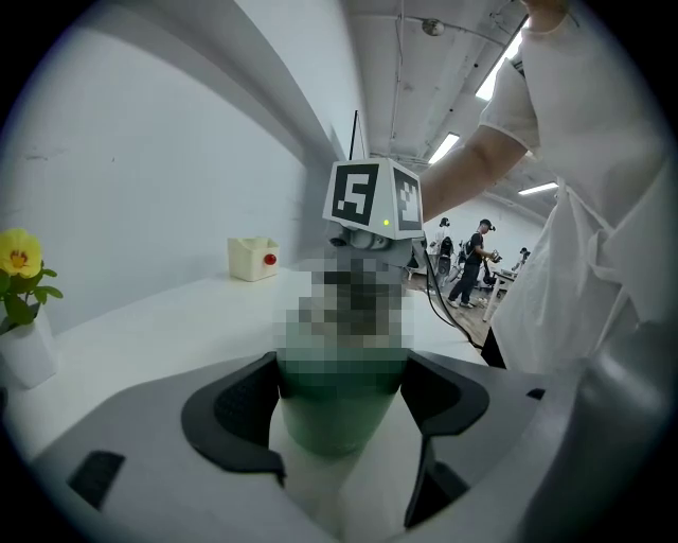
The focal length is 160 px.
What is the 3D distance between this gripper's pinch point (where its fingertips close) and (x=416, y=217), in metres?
0.13

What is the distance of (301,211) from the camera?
109.0 centimetres

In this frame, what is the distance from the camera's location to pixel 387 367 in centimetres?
7.7

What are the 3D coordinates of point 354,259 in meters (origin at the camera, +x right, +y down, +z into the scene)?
(0.015, -0.014, 0.174)

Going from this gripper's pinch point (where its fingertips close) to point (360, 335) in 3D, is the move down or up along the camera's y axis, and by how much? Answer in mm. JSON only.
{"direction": "up", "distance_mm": 23}

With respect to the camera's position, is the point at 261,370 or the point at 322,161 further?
the point at 322,161

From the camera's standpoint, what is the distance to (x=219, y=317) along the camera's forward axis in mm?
217

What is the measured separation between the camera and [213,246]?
1.538 feet

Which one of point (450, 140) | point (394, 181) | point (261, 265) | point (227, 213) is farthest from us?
point (450, 140)

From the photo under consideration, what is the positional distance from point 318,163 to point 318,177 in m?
0.12

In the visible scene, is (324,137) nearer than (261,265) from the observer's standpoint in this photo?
No

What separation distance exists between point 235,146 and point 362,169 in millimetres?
623

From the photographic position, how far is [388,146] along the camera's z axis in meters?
3.52

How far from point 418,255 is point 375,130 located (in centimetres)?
425.2

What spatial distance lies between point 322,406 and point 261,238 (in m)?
0.48

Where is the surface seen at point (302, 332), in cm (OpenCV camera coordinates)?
(-2.0, 3.2, 8.0)

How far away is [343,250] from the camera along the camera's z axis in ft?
0.59

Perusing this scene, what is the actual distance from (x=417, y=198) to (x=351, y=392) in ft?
0.56

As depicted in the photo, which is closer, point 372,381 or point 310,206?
point 372,381

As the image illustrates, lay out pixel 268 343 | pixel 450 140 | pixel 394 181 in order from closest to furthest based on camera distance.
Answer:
pixel 394 181, pixel 268 343, pixel 450 140

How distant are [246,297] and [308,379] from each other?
29.3 cm

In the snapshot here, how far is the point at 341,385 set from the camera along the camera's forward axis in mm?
71

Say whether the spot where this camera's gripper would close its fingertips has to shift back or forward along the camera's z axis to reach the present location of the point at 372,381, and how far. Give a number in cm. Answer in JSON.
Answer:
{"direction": "back", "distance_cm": 3.6}

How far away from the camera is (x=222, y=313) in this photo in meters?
0.23

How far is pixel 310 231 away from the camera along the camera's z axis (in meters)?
1.34

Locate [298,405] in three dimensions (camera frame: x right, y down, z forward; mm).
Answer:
(-26, 82, 79)

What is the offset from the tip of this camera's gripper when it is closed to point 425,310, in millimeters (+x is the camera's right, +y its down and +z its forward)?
(200, 41, 248)
